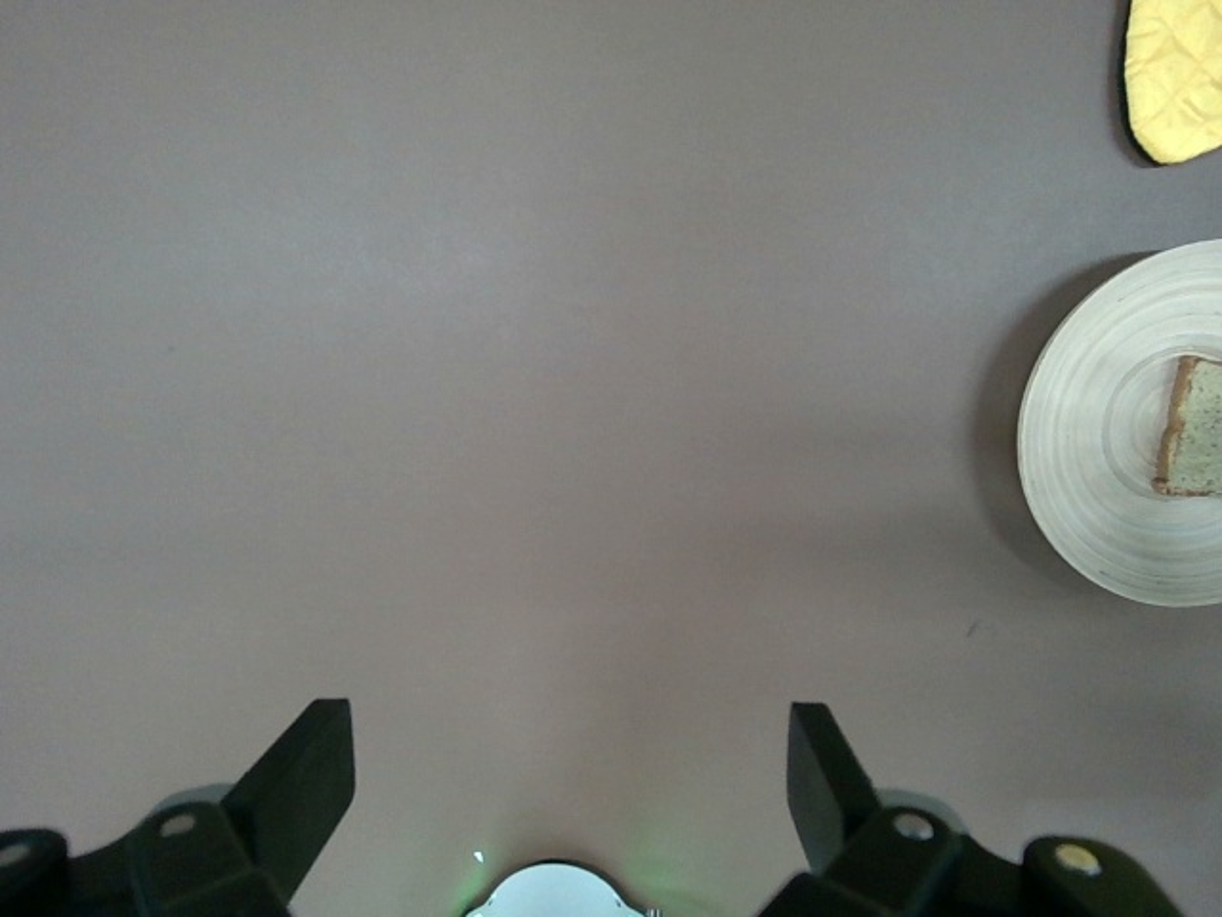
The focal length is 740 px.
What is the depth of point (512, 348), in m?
0.630
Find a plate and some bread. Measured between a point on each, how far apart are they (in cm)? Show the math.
Plate: at (1093, 419), depth ≈ 61.5 cm
Bread: at (1190, 457), depth ≈ 62.3 cm
Offset across the image ≈ 9.4 cm
Depth offset = 62.3 − 61.5 = 0.8 cm
Straight-line distance = √(offset across the image² + depth offset²) = √(9.4² + 0.8²) = 9.4 cm
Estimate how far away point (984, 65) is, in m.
0.585
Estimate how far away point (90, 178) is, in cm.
60.9
